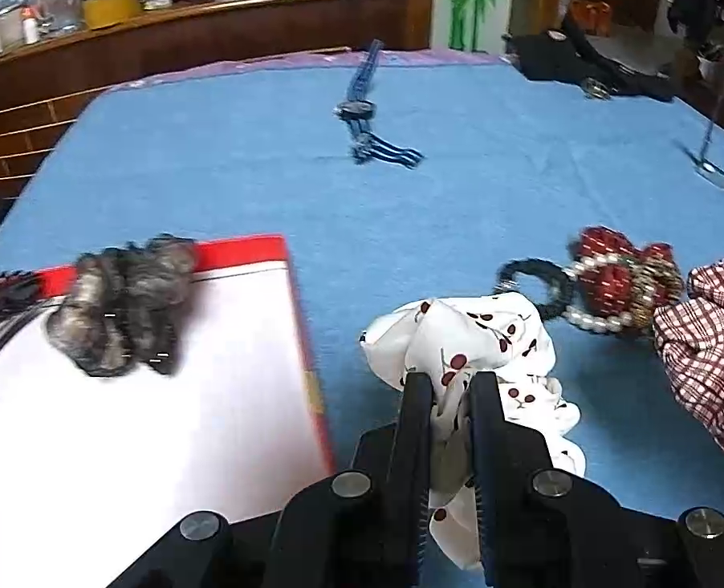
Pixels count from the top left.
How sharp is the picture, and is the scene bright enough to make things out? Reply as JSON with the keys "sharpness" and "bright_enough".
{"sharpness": "somewhat soft", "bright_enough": true}

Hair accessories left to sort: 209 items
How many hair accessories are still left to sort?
There are 209 items left to sort.

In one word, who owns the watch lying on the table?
Unknown

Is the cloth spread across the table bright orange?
No, the cloth is blue.

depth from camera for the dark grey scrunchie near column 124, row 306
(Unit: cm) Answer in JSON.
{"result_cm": 25.3}

